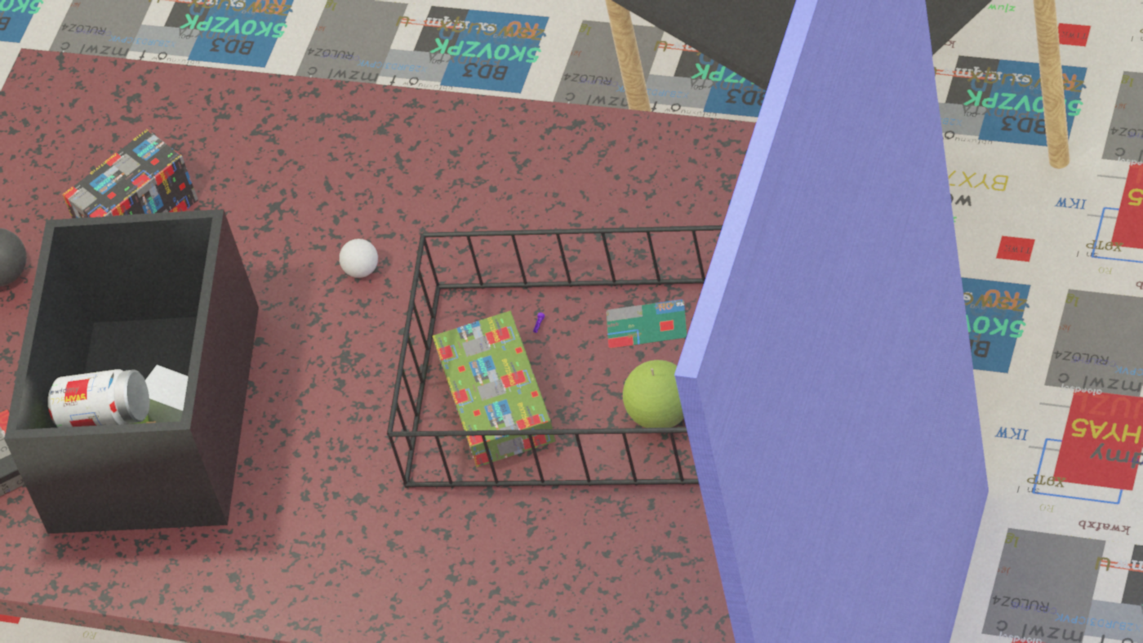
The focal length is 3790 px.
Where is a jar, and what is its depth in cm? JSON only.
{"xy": [99, 399], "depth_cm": 400.8}
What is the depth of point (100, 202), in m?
4.27
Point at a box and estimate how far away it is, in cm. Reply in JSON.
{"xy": [135, 182], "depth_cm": 428.0}
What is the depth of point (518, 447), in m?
4.04
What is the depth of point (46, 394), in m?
4.07
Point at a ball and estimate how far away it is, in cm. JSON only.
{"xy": [358, 258], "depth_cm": 420.9}
